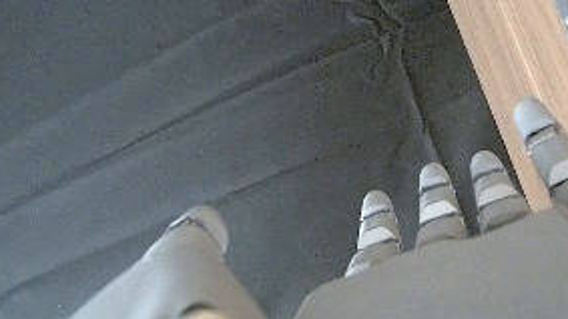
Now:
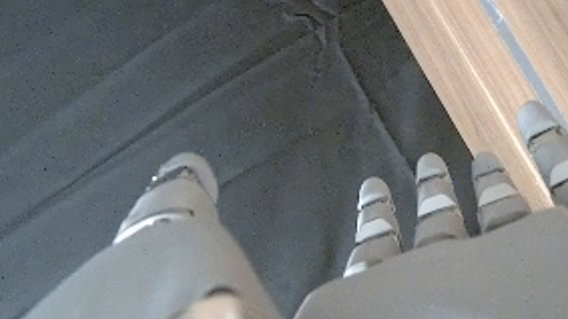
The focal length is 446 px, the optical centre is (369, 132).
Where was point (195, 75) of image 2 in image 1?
[252, 63]
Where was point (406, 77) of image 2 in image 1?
[468, 103]
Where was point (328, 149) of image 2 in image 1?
[374, 163]
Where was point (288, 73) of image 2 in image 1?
[344, 76]
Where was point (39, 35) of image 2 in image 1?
out of view
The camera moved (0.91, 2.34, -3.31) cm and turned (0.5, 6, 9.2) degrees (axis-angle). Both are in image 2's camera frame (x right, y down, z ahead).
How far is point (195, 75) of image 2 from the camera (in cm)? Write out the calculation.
Match in image 1: (252, 63)
Lens distortion: small, but non-square pixels can throw off triangulation
Depth by eye ≈ 57.7 cm
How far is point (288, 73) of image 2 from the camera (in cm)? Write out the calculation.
Match in image 1: (344, 76)
Lens distortion: small
With the camera's turn undone = (344, 76) rotated by (-0.5, -6, -9.2) degrees = (288, 88)
Parallax in y = 88 − 73 = 15 px
Pixels from centre = 88 − 132 = -44 px
Depth = (focal length × move down − pixels from centre × move ahead) ÷ parallax = (446 × 2.34 − (-44) × (-3.31)) ÷ 15 = (1043.64 − 145.64) ÷ 15 = 898 ÷ 15 = 59.9 cm
